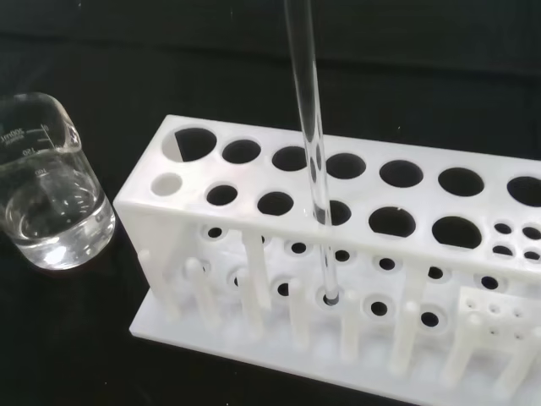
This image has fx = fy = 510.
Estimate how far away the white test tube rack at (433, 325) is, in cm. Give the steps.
Actual span ≈ 13.1 cm
Edges: (317, 379), (347, 139)
Span in the image = sqrt((347 - 317)^2 + (379 - 139)^2) = 242 px
Depth = focal length * actual span / span in the image = 510 * 13.1 / 242 = 27.6 cm
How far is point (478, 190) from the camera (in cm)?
25.8
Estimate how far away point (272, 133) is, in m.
0.288
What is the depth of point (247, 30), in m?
0.524
